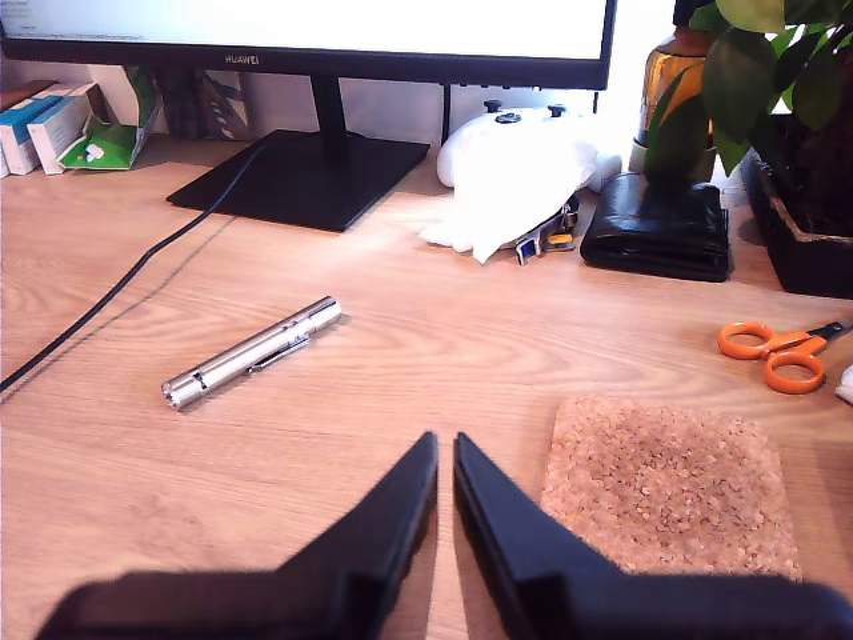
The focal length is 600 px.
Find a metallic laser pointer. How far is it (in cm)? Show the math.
Pixel: (251, 354)
Opposite edges: (167, 401), (340, 307)
Size in the image = √((340 − 167)² + (401 − 307)²) = 197 px
Actual size ≈ 11.2 cm
Distance = focal length × actual size / size in the image = 600 × 11.2 / 197 = 34.1 cm
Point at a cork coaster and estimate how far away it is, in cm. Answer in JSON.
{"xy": [663, 482], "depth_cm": 26.4}
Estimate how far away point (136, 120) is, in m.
0.714
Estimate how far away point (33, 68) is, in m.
0.710
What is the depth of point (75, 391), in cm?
34.6
